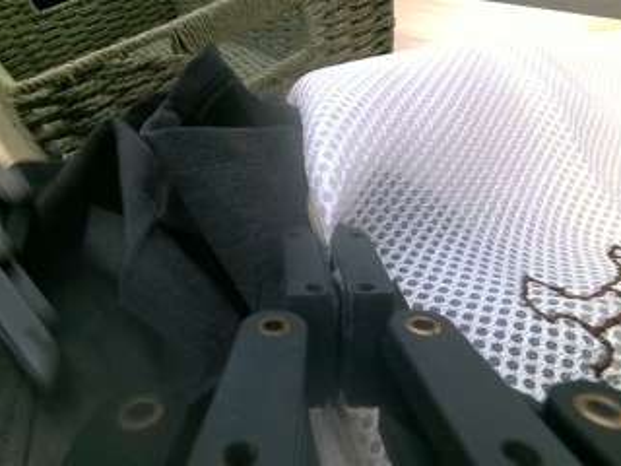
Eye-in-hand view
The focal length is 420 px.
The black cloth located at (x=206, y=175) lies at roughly 122 mm from the camera.
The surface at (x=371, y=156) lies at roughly 149 mm from the camera.
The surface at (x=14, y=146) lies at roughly 396 mm from the camera.
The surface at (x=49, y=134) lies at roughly 196 mm from the camera.
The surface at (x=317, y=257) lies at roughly 90 mm from the camera.
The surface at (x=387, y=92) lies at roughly 175 mm from the camera.
